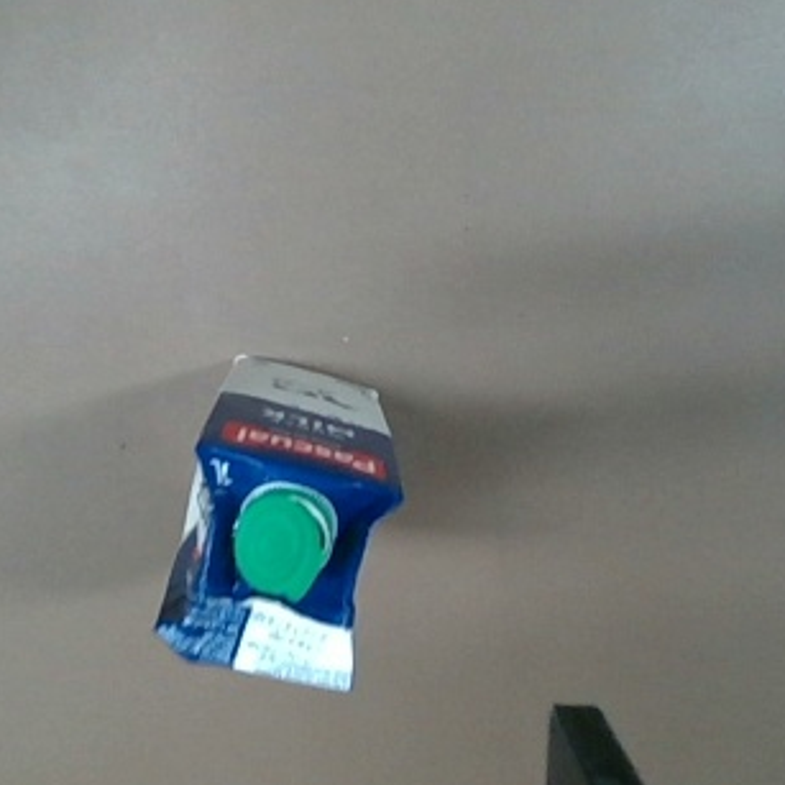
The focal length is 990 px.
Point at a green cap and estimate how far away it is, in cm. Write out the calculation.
Position in the image: (287, 520)
Edge pixels: (261, 592), (303, 487)
Apparent size = √((303 - 261)² + (592 - 487)²) = 113 px
Actual size ≈ 3.6 cm
Distance = focal length · actual size / apparent size = 990 · 3.6 / 113 = 31.5 cm
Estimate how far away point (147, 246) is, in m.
0.499
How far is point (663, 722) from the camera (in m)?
0.548
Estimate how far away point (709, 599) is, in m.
0.535
